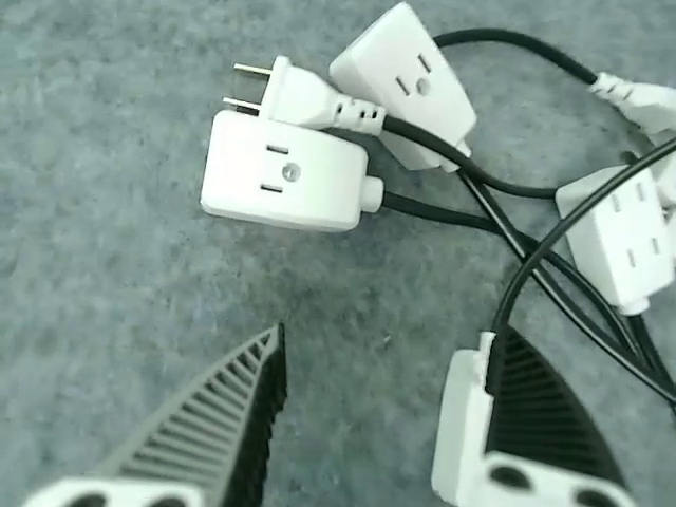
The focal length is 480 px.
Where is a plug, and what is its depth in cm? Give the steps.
Position in the image: (276, 173)
Endpoints: (207, 160), (382, 189)
Size in pixels = √((382 - 207)² + (189 - 160)²) = 177 px
Actual size ≈ 5.6 cm
Distance from the camera = focal length · actual size / size in pixels = 480 · 5.6 / 177 = 15.2 cm
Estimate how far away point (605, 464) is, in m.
0.078
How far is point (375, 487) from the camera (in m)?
0.160
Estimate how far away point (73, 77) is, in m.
0.151
